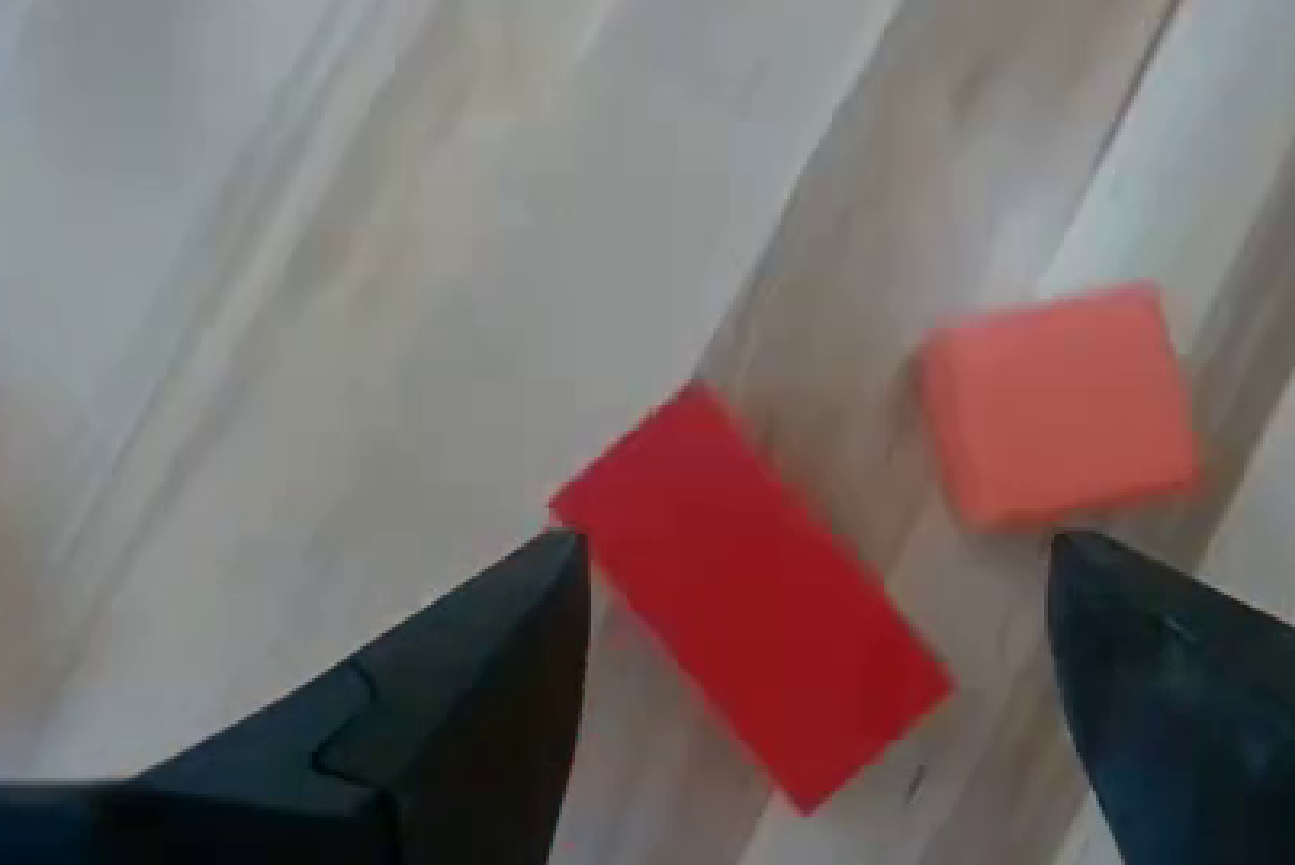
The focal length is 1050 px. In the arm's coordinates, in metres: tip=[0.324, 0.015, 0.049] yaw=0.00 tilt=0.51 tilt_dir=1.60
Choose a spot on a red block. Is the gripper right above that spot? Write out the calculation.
Red block: at (747, 596)
Where the gripper would land: (813, 579)
Offset right in the picture ≈ -0.010 m
Offset up in the picture ≈ -0.002 m
Picture right, in the arm's axes = (cos(yaw), sin(yaw)) = (cos(0.00), sin(0.00)) = (1.000, 0.000)
Picture up, in the arm's axes = (-sin(yaw), cos(yaw)) = (0.000, 1.000)
Move = offset right × picture right + offset up × picture up = -0.010 × (1.000, 0.000) + (-0.002) × (0.000, 1.000) = (-0.010, -0.002) m
New position = tip + move = (0.324, 0.015) + (-0.010, -0.002) = (0.314, 0.013) m
Distance to move = √((-0.010)² + (-0.002)²) = 0.010 m
Lined up (within 0.02 m)? 0.010 < 0.02, so yes
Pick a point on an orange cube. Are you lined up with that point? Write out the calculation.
Orange cube: at (1058, 406)
Where the gripper would land: (813, 579)
Offset right in the picture ≈ 0.034 m
Offset up in the picture ≈ 0.024 m
Picture right, in the arm's axes = (cos(yaw), sin(yaw)) = (cos(0.00), sin(0.00)) = (1.000, 0.000)
Picture up, in the arm's axes = (-sin(yaw), cos(yaw)) = (0.000, 1.000)
Move = offset right × picture right + offset up × picture up = 0.034 × (1.000, 0.000) + 0.024 × (0.000, 1.000) = (0.034, 0.024) m
New position = tip + move = (0.324, 0.015) + (0.034, 0.024) = (0.358, 0.039) m
Distance to move = √(0.034² + 0.024²) = 0.042 m
Lined up (within 0.02 m)? 0.042 ≥ 0.02, so no
